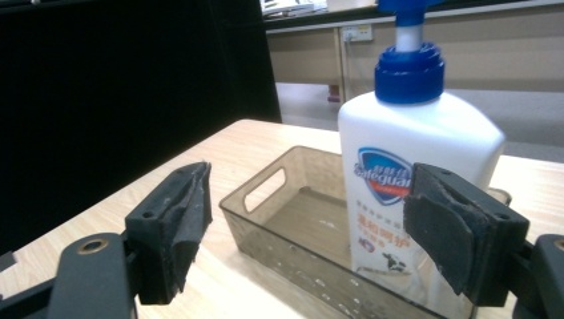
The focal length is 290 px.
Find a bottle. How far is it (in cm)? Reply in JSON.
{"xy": [410, 124], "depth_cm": 15.4}
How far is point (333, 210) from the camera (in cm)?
40.7
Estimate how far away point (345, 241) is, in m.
0.356
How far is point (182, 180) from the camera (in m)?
0.085
